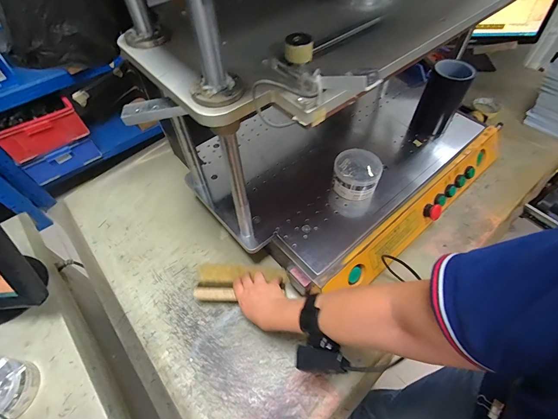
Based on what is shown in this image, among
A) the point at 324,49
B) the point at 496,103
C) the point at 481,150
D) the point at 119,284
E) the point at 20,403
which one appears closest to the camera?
the point at 324,49

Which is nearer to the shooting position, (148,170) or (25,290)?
(25,290)

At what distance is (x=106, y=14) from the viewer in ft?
1.653

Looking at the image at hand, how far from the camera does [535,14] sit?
93.2 centimetres

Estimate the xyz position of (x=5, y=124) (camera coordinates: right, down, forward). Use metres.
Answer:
(-1.196, -0.370, 1.301)

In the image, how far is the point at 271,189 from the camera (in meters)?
0.684

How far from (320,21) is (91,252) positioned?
67.9cm

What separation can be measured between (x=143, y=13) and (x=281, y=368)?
1.971 ft

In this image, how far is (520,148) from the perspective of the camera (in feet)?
2.723

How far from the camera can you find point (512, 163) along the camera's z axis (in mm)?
803

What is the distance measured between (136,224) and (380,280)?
23.09 inches

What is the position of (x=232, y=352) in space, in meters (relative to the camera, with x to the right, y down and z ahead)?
(-0.086, 0.267, 0.556)

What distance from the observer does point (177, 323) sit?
58.9cm

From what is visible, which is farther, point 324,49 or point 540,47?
point 540,47

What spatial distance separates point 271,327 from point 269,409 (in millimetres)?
144

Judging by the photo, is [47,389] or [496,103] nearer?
[47,389]

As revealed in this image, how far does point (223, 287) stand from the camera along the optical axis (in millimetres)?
590

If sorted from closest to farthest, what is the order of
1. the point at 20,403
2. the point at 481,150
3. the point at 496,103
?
the point at 20,403 < the point at 481,150 < the point at 496,103

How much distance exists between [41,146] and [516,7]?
1964mm

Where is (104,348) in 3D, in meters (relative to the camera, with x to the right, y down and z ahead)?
(-0.425, 0.338, 0.725)

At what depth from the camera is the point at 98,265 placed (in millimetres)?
675

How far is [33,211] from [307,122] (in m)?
1.831

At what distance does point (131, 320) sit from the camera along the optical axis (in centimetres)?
59.5
